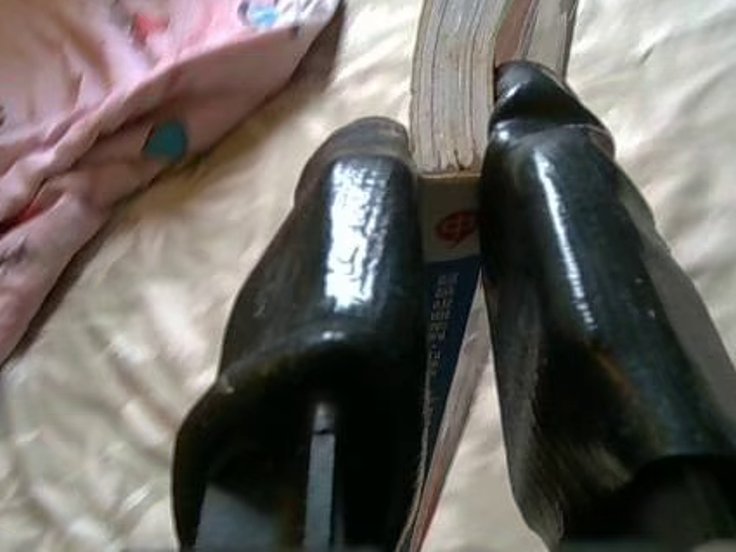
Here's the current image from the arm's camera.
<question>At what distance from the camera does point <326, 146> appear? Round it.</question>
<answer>0.07 meters</answer>
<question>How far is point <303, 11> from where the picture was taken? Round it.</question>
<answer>0.73 meters</answer>
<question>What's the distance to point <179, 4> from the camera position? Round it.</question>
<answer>0.84 meters</answer>
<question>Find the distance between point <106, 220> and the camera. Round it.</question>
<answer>0.66 meters</answer>
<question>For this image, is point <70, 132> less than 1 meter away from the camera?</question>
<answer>Yep</answer>
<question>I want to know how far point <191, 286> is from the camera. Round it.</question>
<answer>0.59 meters</answer>
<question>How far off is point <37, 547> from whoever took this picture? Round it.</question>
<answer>0.49 meters</answer>
